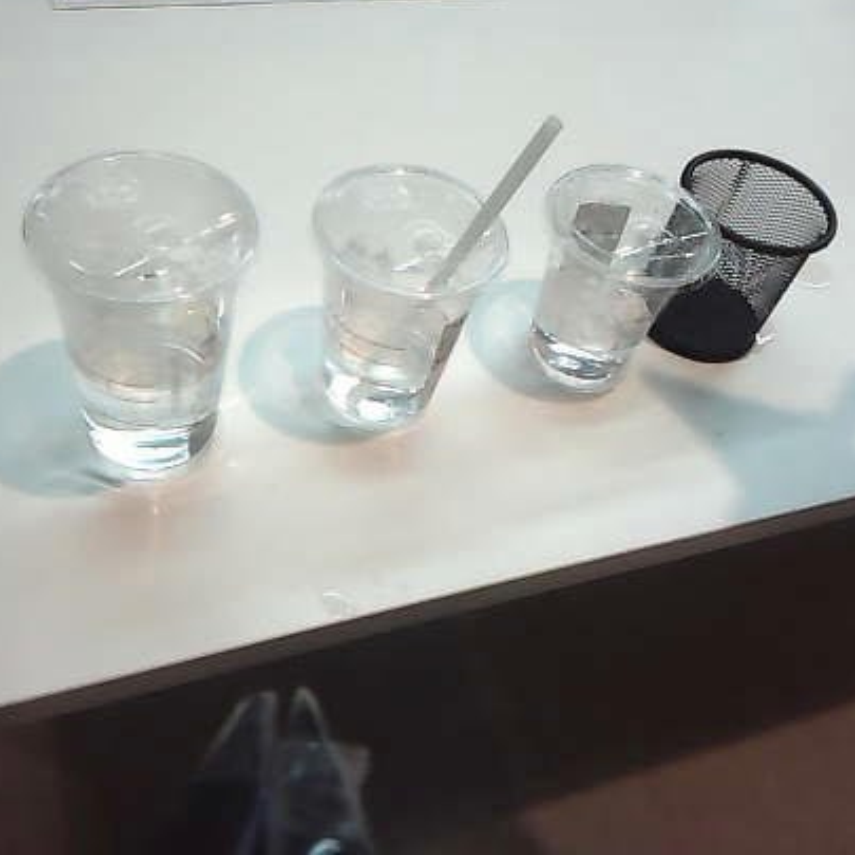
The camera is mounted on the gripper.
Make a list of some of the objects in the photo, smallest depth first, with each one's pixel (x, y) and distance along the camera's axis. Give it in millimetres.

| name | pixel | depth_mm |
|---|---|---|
| clear plastic cup | [142, 256] | 394 |
| clear plastic cup | [383, 231] | 457 |
| clear plastic cup | [625, 239] | 520 |
| black mesh pen holder | [769, 216] | 585 |

